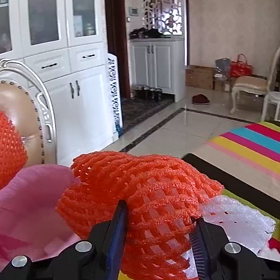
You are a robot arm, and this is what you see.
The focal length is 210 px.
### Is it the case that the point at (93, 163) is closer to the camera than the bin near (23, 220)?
Yes

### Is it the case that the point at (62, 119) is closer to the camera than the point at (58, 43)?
No

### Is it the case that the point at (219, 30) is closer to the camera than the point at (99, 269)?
No

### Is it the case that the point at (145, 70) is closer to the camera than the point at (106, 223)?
No

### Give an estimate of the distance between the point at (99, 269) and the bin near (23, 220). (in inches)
About 17.1 inches, straight-line.

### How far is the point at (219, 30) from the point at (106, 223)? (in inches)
Just about 167.9 inches.

